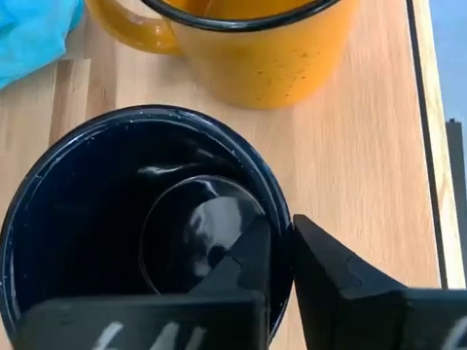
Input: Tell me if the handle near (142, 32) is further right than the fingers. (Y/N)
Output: N
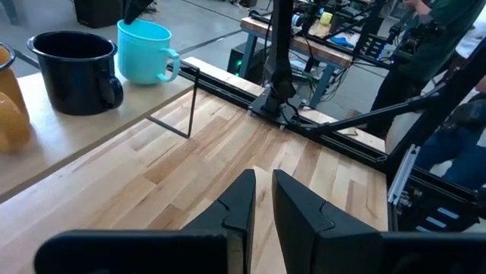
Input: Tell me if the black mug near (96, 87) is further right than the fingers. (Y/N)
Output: N
